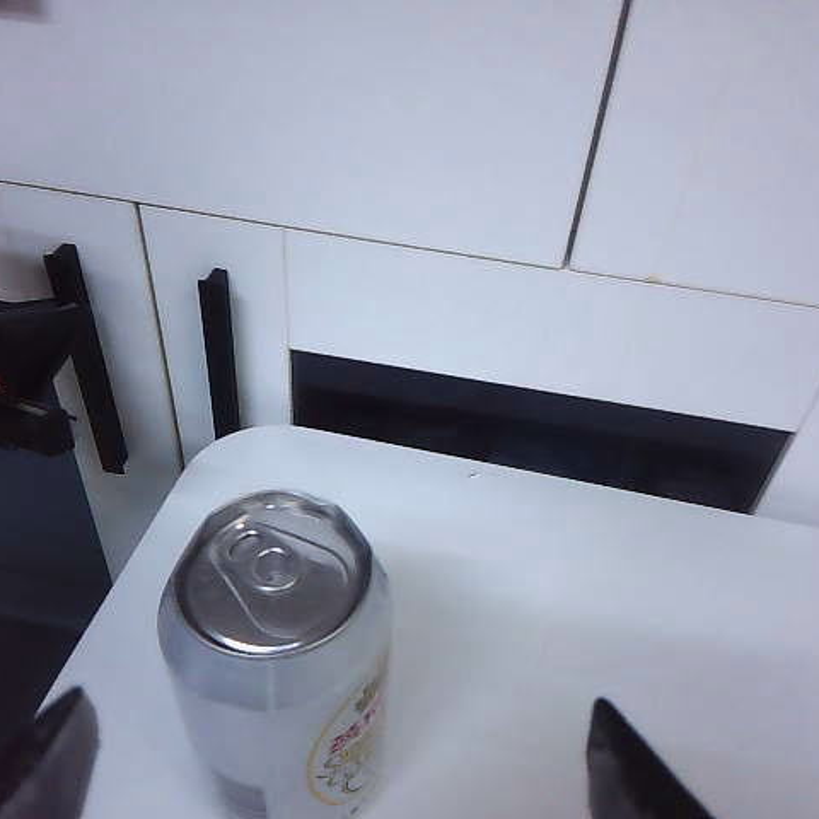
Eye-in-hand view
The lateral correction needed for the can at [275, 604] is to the left.
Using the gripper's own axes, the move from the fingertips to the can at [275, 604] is 2.8 cm to the left, 6.6 cm down and 8.1 cm forward.
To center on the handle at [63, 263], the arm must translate left.
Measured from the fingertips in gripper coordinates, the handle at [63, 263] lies 16.7 cm to the left, 5.7 cm down and 29.5 cm forward.
